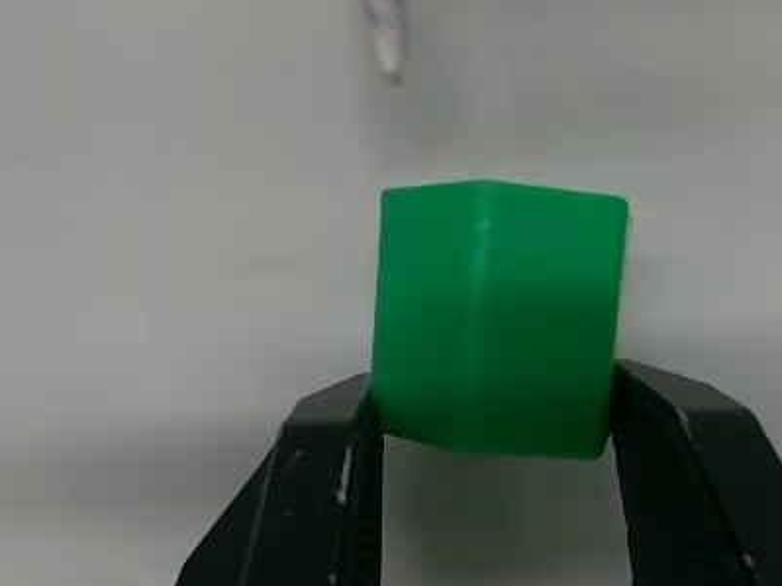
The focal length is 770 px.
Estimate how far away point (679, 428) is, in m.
0.073
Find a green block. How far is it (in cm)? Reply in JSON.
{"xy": [496, 273], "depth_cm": 8.3}
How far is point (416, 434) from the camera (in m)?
0.085
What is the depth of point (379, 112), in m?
0.111
